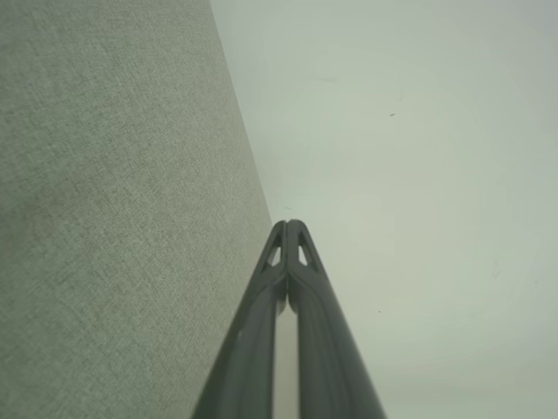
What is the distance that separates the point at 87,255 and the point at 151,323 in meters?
0.07

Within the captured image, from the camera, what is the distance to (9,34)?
129 mm

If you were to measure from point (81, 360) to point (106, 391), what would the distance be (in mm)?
25

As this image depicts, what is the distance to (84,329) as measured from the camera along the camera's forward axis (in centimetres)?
14.9

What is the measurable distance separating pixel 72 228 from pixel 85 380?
8.1 centimetres

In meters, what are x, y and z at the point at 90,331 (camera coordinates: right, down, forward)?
(-0.104, 0.068, 0.151)

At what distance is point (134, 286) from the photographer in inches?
7.23

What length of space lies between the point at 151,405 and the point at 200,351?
60 mm

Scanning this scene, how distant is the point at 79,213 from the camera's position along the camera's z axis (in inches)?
6.12

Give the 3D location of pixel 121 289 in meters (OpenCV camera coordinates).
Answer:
(-0.098, 0.050, 0.174)

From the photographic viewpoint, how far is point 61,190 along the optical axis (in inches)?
5.79

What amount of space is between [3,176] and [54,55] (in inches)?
2.82

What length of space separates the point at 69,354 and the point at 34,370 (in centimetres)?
1.8

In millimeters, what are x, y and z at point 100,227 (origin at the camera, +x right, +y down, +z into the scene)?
(-106, 11, 167)

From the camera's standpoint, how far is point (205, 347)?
244mm

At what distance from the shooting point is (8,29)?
129mm

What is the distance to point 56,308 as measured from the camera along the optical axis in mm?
137

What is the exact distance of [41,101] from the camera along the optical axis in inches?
5.59
